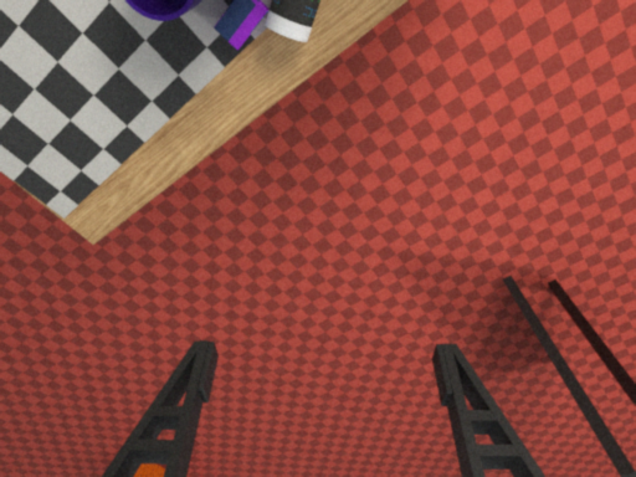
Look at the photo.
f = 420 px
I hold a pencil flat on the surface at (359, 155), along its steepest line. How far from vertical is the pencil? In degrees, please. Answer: 90
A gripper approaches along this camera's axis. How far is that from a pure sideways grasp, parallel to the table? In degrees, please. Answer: 56
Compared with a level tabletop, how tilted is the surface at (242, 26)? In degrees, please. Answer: 0
